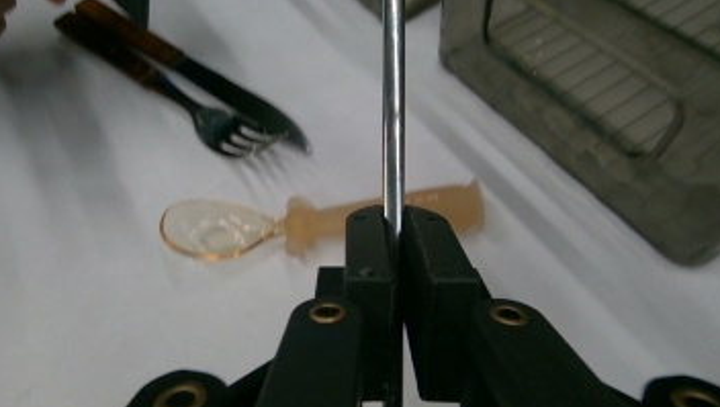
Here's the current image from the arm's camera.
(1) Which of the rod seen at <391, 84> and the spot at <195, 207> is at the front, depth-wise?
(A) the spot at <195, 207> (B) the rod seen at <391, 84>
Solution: B
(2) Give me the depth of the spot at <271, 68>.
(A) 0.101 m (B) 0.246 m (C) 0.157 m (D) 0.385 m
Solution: B
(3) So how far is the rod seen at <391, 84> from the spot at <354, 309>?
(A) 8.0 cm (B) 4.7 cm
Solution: B
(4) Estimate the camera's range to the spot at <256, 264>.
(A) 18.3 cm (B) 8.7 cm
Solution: A
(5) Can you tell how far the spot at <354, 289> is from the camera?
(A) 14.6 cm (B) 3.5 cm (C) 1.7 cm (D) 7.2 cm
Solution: D
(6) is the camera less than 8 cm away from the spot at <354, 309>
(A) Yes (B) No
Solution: A
